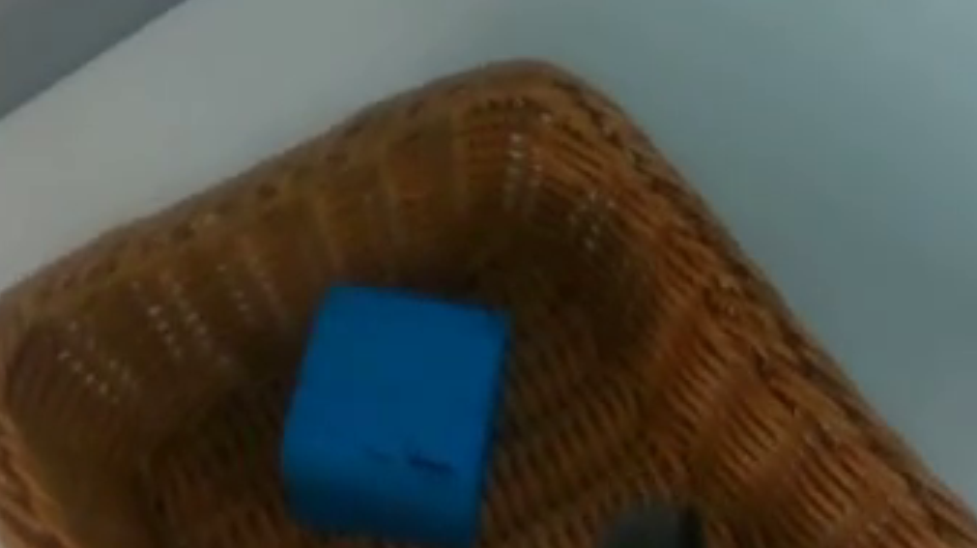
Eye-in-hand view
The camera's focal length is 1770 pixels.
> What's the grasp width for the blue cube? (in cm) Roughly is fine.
5 cm
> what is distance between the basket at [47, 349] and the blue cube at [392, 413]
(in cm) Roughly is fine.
9 cm
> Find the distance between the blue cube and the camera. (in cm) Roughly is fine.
45 cm
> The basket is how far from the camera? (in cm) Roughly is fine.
46 cm
